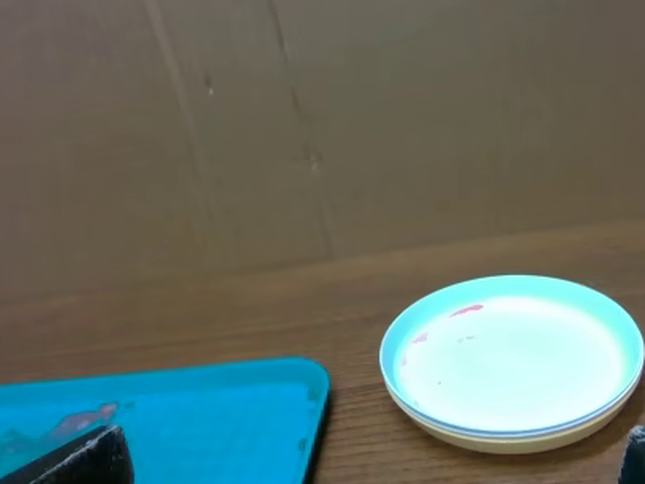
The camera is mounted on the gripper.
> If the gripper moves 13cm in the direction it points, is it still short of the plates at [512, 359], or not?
Yes.
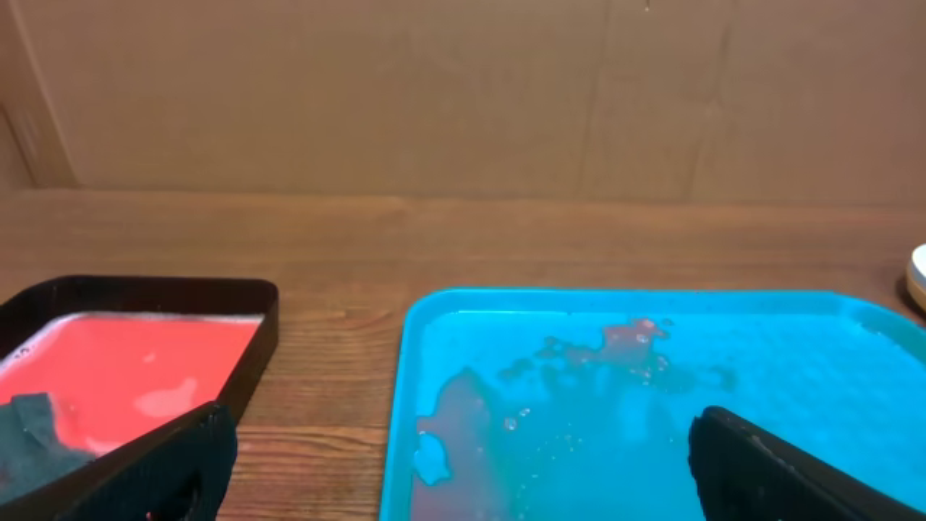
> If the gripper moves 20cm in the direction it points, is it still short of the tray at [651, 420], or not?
No.
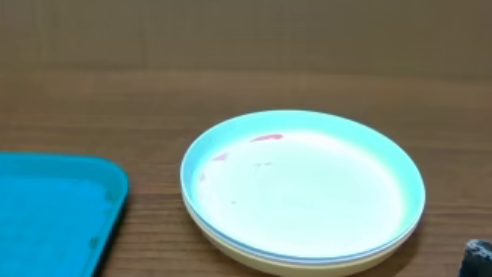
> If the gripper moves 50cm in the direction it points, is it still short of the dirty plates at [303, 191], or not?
No.
